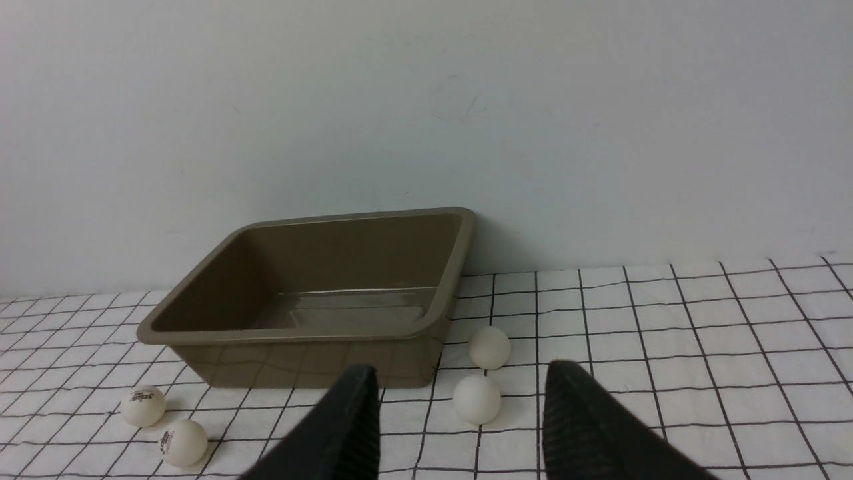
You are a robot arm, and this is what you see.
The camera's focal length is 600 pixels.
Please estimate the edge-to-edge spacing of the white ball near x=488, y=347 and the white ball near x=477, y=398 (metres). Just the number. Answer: 0.045
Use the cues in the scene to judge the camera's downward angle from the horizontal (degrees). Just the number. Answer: 28
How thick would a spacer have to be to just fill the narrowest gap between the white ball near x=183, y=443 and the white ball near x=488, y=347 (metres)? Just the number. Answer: 0.241
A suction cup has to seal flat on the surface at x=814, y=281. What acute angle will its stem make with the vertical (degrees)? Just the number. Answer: 0
